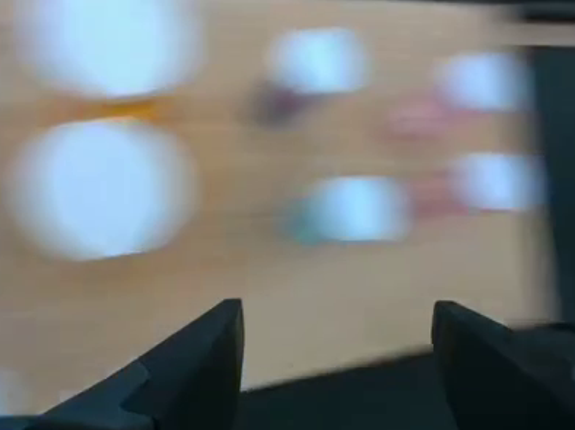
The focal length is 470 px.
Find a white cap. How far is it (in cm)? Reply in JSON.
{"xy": [104, 184], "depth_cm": 14.9}
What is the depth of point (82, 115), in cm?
20.8
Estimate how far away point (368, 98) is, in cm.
25.5
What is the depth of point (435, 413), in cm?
31.1
